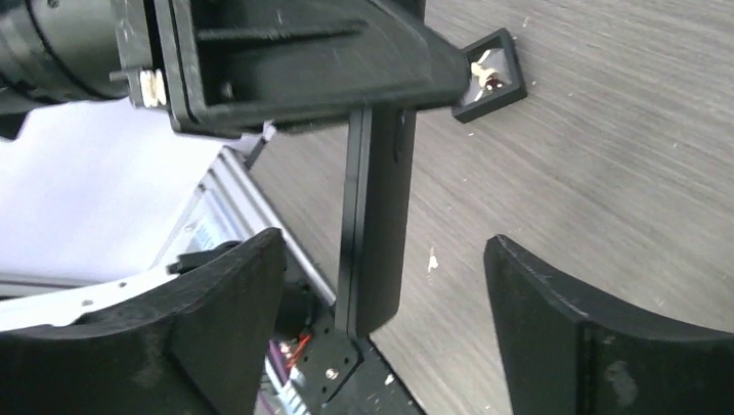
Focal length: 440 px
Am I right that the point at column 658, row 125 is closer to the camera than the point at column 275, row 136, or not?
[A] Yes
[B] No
[A]
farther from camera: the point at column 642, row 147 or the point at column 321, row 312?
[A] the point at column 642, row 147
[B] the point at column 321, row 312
[B]
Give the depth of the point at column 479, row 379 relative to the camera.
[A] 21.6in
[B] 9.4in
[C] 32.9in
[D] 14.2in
[D]
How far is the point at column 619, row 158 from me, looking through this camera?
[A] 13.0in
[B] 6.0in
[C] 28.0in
[A]
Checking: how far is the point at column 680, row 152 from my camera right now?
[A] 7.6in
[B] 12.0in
[B]
